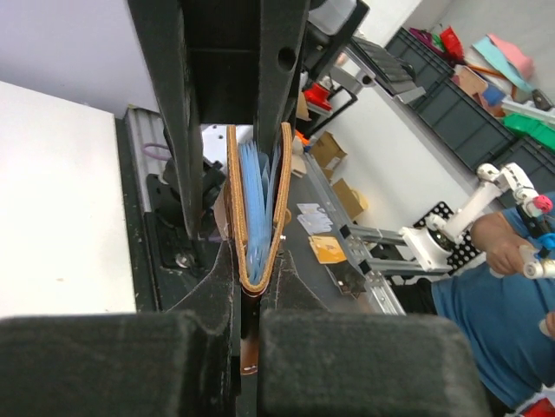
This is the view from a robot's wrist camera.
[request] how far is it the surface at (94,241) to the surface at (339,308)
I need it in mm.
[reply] 465
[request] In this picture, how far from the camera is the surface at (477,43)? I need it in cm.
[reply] 221.8
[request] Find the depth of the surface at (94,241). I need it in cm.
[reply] 47.4
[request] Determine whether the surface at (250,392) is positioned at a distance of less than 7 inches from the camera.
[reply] Yes
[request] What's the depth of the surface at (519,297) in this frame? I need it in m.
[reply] 0.833
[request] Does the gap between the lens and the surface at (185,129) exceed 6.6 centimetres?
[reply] Yes
